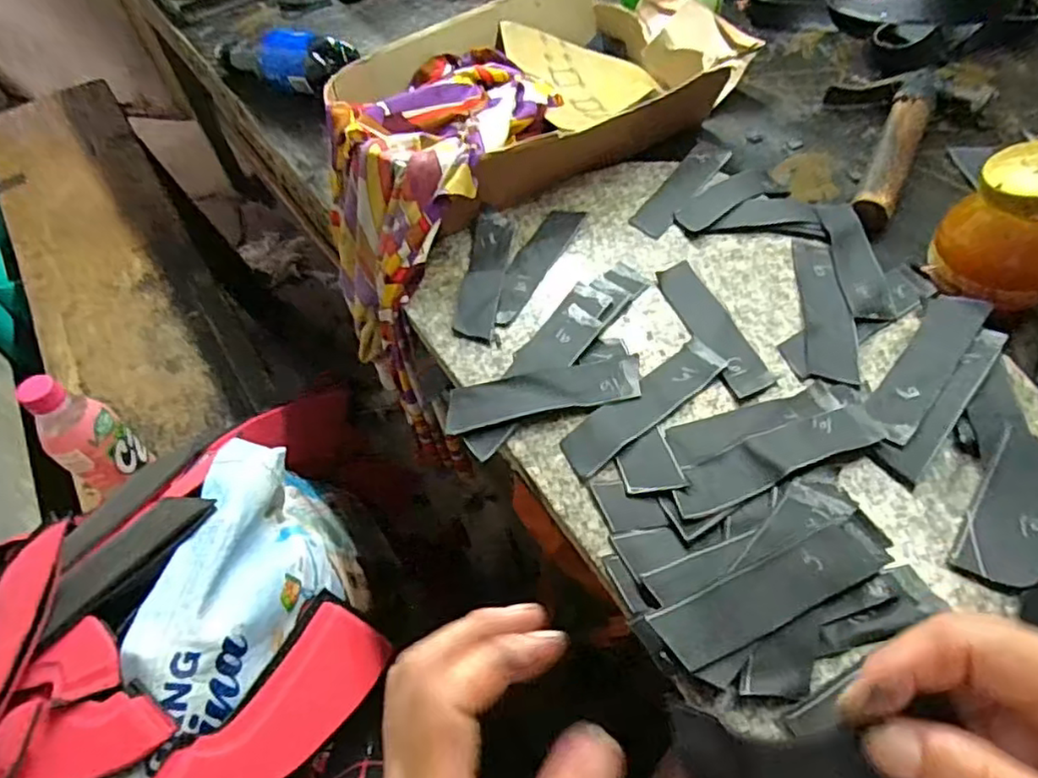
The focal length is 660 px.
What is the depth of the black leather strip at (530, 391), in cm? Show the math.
Edges: (446, 414), (639, 373)
True span ≈ 11.9 cm
Span in the image = sqrt((639 - 446)^2 + (414 - 373)^2) = 197 px
Distance from the camera = focal length * true span / span in the image = 660 * 11.9 / 197 = 39.9 cm
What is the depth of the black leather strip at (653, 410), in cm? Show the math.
Edges: (568, 463), (713, 351)
True span ≈ 10.9 cm
Span in the image = sqrt((713 - 568)^2 + (463 - 351)^2) = 183 px
Distance from the camera = focal length * true span / span in the image = 660 * 10.9 / 183 = 39.3 cm
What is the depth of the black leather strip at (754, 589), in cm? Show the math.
Edges: (668, 648), (877, 543)
True span ≈ 11.0 cm
Span in the image = sqrt((877 - 668)^2 + (648 - 543)^2) = 234 px
Distance from the camera = focal length * true span / span in the image = 660 * 11.0 / 234 = 31.0 cm
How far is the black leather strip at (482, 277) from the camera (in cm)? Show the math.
Edges: (496, 212), (469, 339)
True span ≈ 9.4 cm
Span in the image = sqrt((496 - 469)^2 + (339 - 212)^2) = 130 px
Distance from the camera = focal length * true span / span in the image = 660 * 9.4 / 130 = 47.7 cm
